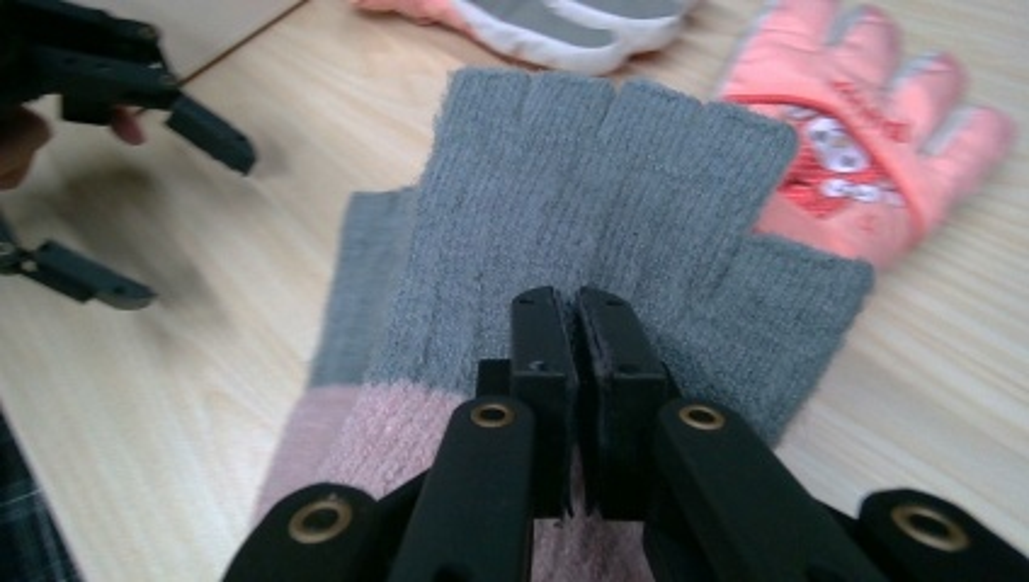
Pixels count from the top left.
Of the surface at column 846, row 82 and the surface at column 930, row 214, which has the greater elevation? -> surface at column 846, row 82
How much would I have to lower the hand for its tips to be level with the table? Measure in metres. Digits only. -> 0.092
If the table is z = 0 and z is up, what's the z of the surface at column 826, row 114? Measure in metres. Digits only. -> 0.043
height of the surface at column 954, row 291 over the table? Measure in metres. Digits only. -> 0.000
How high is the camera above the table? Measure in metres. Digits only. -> 0.195
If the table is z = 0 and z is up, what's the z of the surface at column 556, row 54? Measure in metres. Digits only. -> 0.022
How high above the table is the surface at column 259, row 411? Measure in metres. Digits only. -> 0.000
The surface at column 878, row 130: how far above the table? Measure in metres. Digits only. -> 0.039
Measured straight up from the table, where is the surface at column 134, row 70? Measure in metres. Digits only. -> 0.063
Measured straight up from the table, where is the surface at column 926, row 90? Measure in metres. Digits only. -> 0.032
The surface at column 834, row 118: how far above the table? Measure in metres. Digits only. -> 0.043
